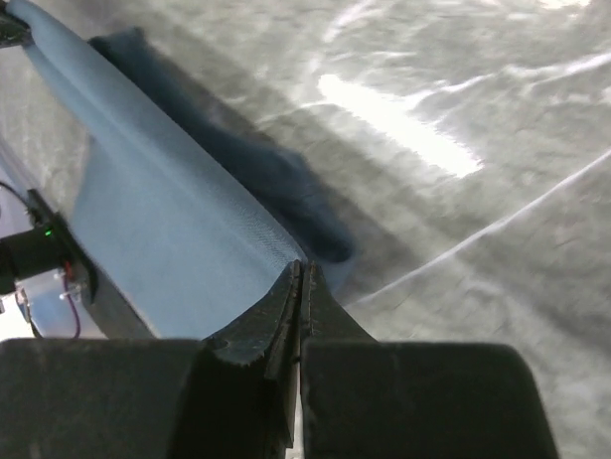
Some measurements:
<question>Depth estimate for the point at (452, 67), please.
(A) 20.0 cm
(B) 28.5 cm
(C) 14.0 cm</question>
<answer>C</answer>
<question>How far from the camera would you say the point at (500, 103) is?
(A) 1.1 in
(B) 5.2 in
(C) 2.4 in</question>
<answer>B</answer>
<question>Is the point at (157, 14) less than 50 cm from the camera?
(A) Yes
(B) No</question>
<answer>A</answer>
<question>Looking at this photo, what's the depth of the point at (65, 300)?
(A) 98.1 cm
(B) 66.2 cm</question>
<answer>B</answer>
